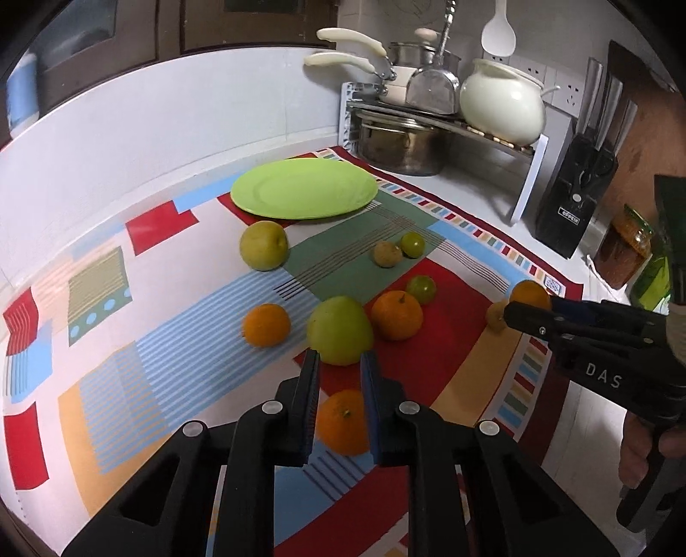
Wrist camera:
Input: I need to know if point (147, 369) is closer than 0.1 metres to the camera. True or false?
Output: false
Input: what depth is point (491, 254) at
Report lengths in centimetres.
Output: I'd say 30.6 centimetres.
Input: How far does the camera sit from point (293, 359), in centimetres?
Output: 19.6 centimetres.
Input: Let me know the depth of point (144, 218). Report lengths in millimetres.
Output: I'd say 306 millimetres.
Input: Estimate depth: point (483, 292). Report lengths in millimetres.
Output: 257 millimetres or so.
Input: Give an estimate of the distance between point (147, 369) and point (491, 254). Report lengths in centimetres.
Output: Best guess: 40.4 centimetres.
